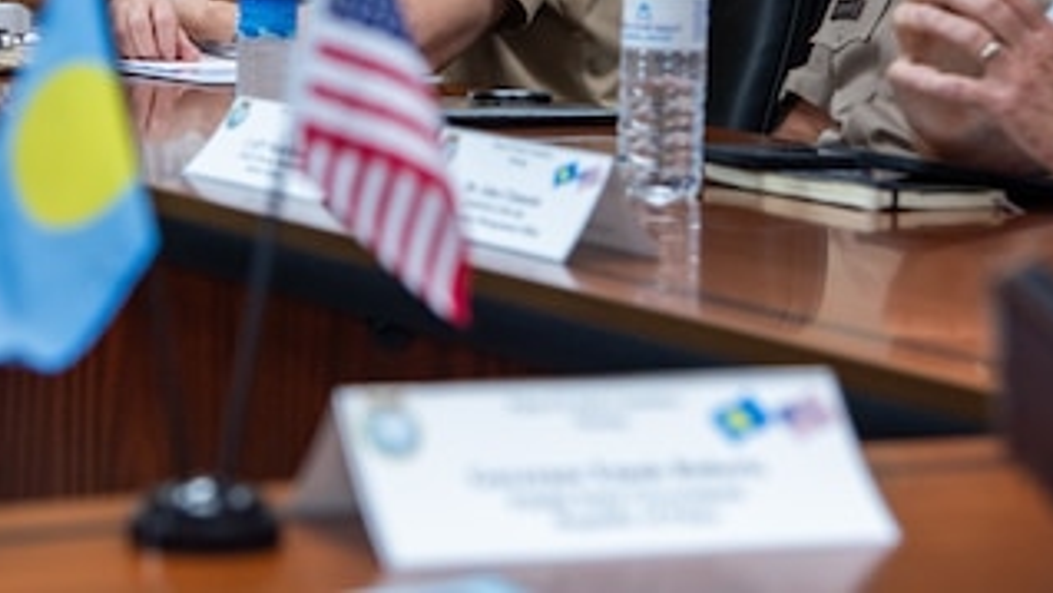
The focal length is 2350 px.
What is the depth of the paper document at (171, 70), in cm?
230.7
